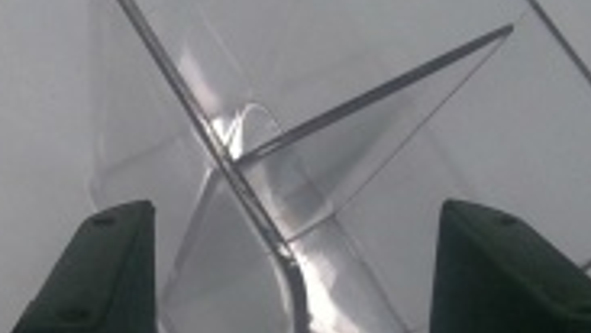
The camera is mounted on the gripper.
Seen from the camera, of the surface at [8, 37] and the surface at [479, 227] the further one is the surface at [8, 37].
The distance from the surface at [318, 247] to the surface at [334, 328] is one inch.
The surface at [334, 328] appears at a camera distance of eight inches.
